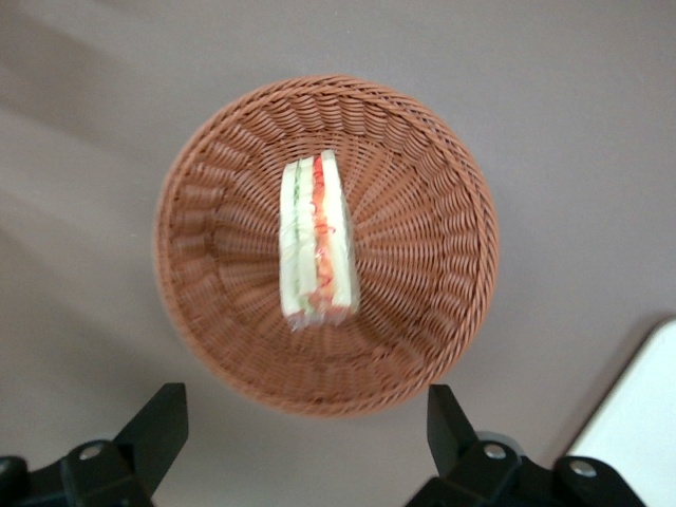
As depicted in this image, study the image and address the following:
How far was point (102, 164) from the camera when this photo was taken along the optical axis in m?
0.40

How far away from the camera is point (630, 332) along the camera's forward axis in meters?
0.40

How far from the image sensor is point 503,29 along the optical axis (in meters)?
0.36

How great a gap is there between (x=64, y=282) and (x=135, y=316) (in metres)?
0.08

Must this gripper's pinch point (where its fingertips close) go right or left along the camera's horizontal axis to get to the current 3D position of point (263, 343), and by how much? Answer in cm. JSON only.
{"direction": "left", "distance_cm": 6.4}

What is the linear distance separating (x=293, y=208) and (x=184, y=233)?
11.5 centimetres

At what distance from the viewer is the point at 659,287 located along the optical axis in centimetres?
38.9

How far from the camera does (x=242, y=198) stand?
0.39 m

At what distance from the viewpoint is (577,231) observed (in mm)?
385

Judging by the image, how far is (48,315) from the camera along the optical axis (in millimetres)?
428

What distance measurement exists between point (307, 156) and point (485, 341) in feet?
0.82

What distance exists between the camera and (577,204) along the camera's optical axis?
0.38 m

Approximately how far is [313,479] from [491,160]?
0.38 m

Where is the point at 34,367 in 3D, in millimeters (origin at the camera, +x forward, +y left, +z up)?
(439, 330, -116)

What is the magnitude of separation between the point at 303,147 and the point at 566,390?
35.4 cm

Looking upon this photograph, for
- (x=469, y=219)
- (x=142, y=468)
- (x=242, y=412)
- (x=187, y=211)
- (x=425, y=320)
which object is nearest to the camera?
(x=142, y=468)

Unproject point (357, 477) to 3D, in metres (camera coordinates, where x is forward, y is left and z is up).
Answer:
(0.441, -0.018, -0.237)

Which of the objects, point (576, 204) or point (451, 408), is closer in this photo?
point (451, 408)

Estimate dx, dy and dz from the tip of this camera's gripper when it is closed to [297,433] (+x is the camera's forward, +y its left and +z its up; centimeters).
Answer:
(27.2, 3.4, -13.4)

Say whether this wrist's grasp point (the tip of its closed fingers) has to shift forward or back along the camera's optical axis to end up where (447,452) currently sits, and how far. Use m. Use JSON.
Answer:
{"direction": "back", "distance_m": 0.045}

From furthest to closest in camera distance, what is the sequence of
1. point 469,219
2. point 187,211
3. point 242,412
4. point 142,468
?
point 242,412, point 187,211, point 469,219, point 142,468

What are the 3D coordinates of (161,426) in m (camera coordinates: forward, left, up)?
(0.126, 0.056, -0.052)

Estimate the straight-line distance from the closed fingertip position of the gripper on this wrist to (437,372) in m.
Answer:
0.22

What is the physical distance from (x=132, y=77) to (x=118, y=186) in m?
0.10

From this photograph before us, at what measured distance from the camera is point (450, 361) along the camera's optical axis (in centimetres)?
35.3

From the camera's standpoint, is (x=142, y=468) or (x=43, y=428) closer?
(x=142, y=468)

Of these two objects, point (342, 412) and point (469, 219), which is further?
point (342, 412)
